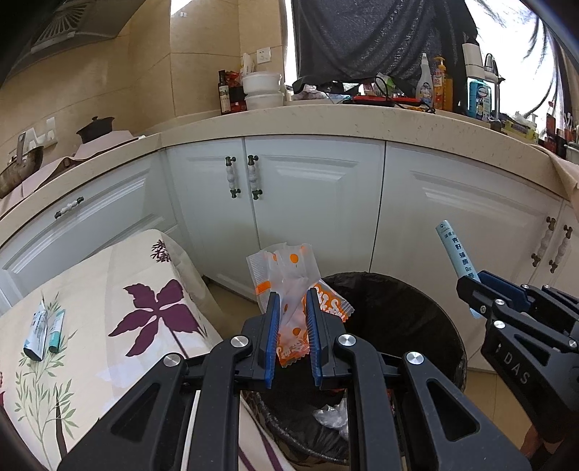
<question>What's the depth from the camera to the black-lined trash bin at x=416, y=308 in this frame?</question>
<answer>0.286 m</answer>
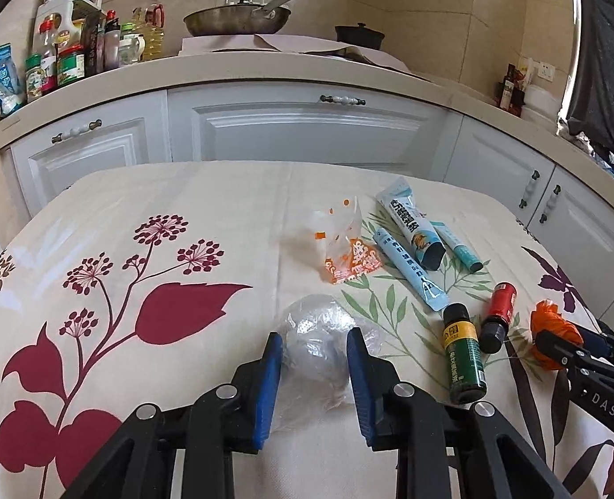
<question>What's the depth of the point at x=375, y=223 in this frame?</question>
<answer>0.275 m</answer>
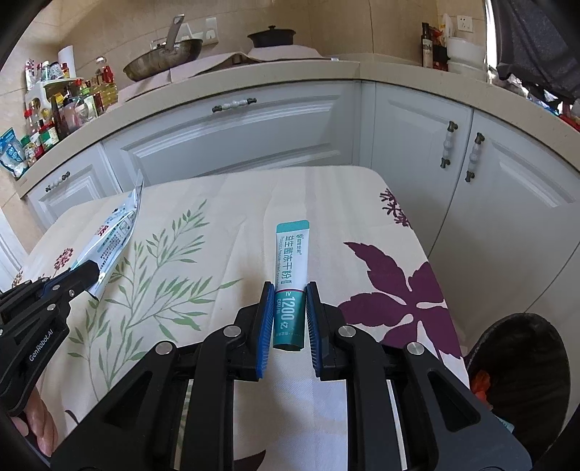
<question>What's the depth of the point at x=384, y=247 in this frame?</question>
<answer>0.193 m</answer>
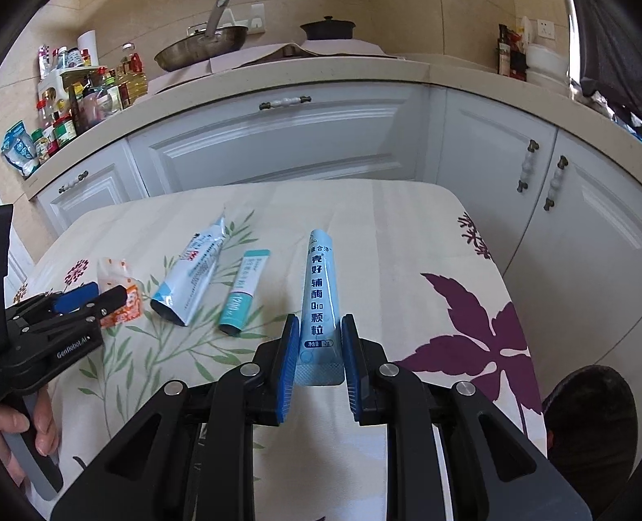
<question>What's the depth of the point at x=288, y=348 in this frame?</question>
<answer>0.092 m</answer>
